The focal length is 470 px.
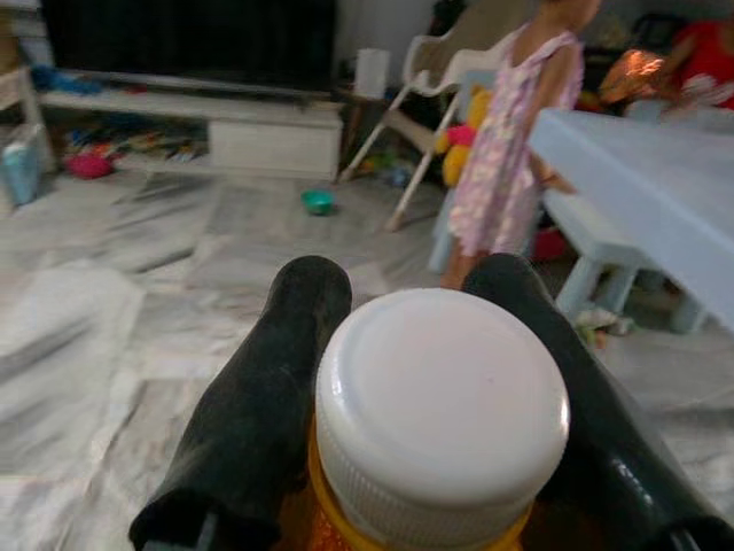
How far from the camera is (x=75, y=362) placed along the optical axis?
3.549 ft

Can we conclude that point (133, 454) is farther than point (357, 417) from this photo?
Yes

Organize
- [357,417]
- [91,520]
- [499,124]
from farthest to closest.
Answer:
[499,124] > [91,520] > [357,417]

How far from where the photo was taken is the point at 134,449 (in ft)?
3.04

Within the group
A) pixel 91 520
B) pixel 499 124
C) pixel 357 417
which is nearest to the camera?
pixel 357 417

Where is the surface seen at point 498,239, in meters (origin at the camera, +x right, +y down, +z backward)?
(0.347, -0.083, -1.216)

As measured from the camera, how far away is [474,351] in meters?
0.06

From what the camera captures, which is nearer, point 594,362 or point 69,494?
point 594,362

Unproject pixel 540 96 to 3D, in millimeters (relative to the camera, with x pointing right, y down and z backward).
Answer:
(389, -386, -1027)

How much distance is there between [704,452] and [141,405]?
1333 mm

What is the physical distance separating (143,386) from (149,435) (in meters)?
0.14

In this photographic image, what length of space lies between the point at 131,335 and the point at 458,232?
89.6 cm

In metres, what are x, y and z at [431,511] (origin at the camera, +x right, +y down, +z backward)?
(0.008, 0.028, -0.055)

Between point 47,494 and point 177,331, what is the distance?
1.485 feet

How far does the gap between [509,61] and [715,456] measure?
3.542 ft

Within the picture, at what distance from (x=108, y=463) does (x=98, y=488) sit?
50 millimetres

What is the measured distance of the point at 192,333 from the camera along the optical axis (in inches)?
47.63

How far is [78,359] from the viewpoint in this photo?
1.09 meters

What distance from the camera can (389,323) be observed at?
0.206ft

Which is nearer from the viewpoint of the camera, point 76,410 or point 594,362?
point 594,362

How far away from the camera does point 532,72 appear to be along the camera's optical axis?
3.342ft

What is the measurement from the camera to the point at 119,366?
3.572 feet

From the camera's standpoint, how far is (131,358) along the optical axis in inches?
43.82
